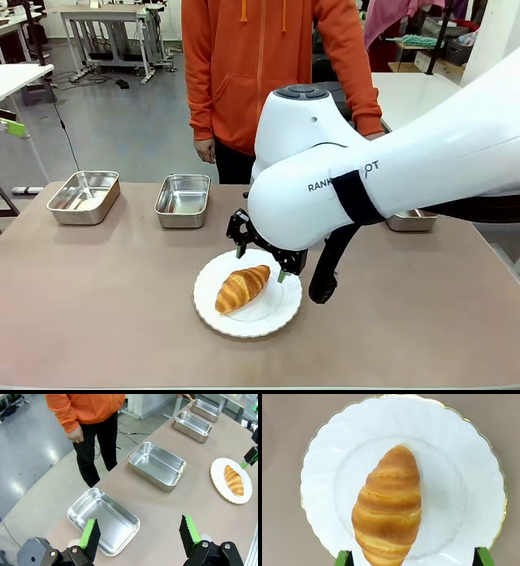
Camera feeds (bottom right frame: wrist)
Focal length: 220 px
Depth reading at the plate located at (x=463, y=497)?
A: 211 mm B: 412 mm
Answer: A
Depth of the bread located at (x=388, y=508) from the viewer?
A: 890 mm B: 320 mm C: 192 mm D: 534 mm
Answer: C
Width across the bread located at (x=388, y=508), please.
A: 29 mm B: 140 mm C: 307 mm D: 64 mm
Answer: D
